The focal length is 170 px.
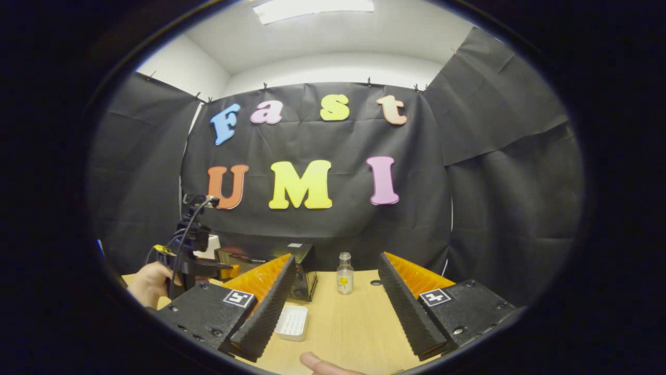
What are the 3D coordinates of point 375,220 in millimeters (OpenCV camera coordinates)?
(223, 180, 868)

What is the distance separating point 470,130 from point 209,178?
1.569 meters

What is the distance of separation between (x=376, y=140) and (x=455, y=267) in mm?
987

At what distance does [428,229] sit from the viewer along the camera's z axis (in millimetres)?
833

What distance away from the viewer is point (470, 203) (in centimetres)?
65.3

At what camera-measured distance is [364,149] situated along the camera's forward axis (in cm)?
91.9

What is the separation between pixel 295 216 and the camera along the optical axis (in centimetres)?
87.3

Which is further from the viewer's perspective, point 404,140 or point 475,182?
point 404,140

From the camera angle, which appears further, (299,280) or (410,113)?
(410,113)

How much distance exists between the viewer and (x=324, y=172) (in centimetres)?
91.3

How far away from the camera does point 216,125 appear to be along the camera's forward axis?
2.856ft

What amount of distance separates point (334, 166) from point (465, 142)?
2.512 ft

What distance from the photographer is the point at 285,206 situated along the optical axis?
2.898ft

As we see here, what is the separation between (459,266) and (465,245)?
152 mm

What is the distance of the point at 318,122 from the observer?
37.32 inches

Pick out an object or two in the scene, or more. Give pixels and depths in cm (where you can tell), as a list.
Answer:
- white tray (292, 322)
- wooden table (354, 323)
- oven (305, 271): 46.1 cm

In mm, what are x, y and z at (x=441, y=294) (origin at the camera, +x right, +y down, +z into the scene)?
(62, 68, 63)
